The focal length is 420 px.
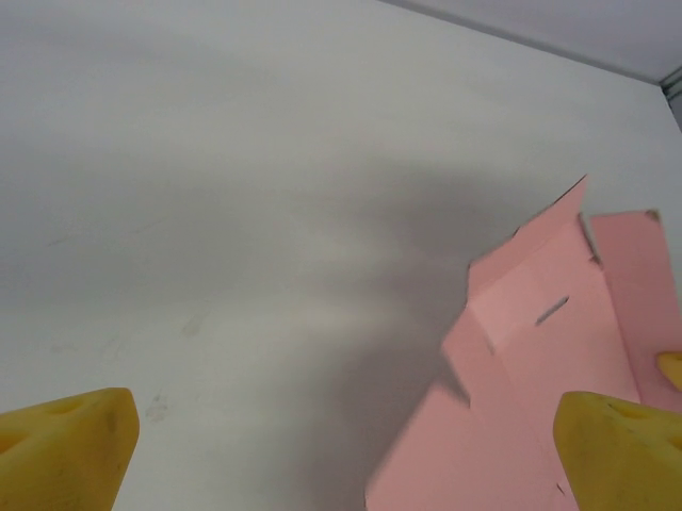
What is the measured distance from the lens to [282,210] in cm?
33.7

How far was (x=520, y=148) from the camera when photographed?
0.485 m

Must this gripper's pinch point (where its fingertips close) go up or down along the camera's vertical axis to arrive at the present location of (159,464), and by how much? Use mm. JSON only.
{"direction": "down", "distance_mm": 88}

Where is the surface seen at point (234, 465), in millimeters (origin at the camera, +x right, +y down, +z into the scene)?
(-63, 130, 257)

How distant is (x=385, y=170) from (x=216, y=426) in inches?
10.21

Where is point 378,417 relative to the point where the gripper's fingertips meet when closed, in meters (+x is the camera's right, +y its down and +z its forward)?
(0.028, 0.083, 0.209)

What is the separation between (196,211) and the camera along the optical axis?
309 millimetres

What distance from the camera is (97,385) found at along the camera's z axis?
246 millimetres

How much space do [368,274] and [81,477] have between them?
0.279 meters

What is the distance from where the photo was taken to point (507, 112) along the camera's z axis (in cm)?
50.3

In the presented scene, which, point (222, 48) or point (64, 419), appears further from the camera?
point (222, 48)

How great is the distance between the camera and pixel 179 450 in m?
0.249

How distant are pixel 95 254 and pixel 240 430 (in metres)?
0.148

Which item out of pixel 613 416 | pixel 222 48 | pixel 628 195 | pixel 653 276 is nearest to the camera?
pixel 613 416

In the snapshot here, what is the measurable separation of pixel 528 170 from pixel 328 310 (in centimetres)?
30.6

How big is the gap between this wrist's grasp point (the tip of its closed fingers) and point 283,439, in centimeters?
20.3

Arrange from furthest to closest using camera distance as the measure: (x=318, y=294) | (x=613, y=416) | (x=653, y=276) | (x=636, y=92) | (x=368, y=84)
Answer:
(x=636, y=92) → (x=368, y=84) → (x=318, y=294) → (x=653, y=276) → (x=613, y=416)

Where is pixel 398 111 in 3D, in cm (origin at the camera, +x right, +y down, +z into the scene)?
(6.3, -14.9, 43.1)

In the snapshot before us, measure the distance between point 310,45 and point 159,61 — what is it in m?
0.151

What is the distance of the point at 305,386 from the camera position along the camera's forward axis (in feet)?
0.956

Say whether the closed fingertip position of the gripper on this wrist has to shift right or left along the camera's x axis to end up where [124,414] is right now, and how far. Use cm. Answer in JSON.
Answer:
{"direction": "left", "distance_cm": 4.8}

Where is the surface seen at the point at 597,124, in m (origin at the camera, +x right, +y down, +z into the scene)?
(0.357, -0.181, 0.568)

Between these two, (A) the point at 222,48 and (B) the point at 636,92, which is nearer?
(A) the point at 222,48

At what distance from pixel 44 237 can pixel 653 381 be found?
1.340ft

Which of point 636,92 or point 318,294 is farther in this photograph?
point 636,92

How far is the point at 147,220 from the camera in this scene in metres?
0.293

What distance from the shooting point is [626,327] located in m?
0.268
